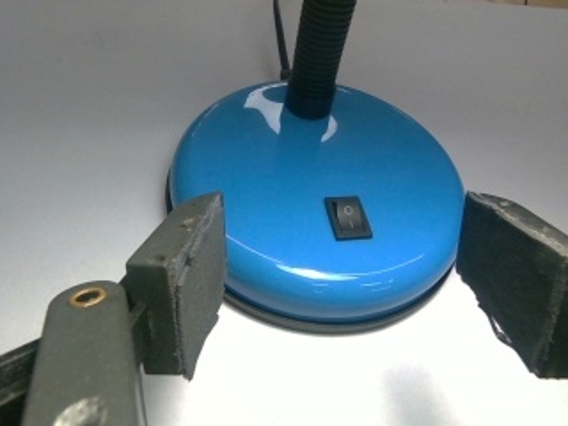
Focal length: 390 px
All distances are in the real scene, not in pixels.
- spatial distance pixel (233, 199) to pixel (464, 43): 27.9 cm
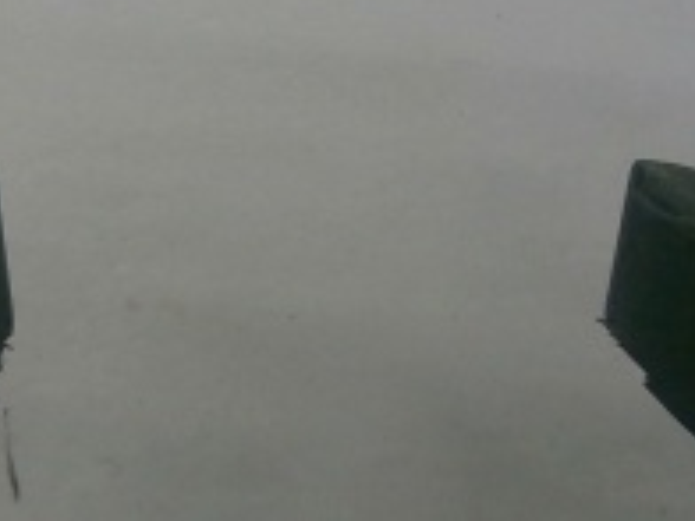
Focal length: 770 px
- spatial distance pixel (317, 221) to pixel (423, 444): 4.7 cm
